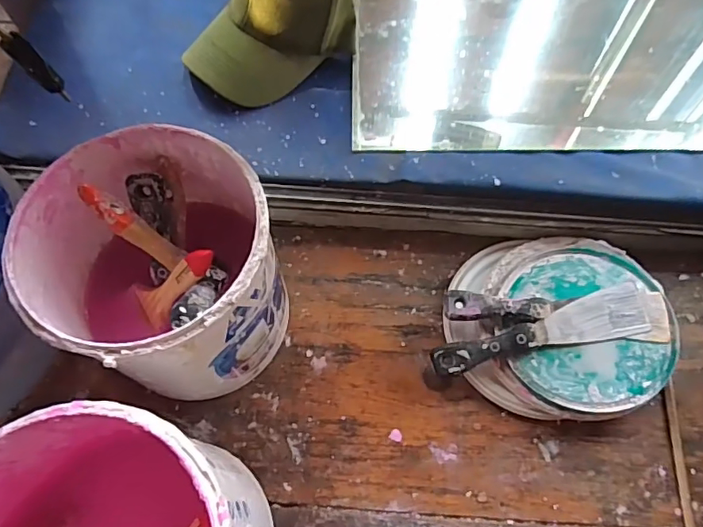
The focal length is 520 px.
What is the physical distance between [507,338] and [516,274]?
75 millimetres

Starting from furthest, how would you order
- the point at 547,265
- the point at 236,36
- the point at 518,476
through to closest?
the point at 236,36 > the point at 547,265 > the point at 518,476

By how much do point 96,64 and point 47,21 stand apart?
0.09 m

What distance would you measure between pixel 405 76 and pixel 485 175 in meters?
0.51

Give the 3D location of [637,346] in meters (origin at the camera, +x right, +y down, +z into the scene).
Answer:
(0.261, 0.076, 0.478)

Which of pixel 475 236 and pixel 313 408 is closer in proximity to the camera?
pixel 313 408

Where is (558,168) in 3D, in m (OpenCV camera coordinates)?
(0.211, -0.096, 0.532)

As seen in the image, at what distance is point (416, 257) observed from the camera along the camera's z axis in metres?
0.56

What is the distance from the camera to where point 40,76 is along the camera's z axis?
0.36 metres

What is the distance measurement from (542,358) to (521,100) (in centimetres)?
81.8

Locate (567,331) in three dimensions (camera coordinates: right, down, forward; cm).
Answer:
(19.9, 6.2, 48.2)

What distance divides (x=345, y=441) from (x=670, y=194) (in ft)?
1.29

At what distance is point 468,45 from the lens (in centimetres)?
91.2

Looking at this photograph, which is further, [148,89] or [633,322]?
[148,89]

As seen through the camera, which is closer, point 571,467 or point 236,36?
point 571,467

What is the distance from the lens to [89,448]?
1.281 feet

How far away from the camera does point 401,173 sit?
21.14 inches

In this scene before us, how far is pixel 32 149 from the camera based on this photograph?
1.874 ft

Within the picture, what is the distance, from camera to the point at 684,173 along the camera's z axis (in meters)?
0.53

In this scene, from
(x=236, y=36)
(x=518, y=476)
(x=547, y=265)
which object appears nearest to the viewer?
(x=518, y=476)

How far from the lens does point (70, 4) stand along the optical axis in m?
0.65

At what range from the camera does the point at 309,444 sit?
0.48 m

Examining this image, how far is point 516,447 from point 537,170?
0.885ft
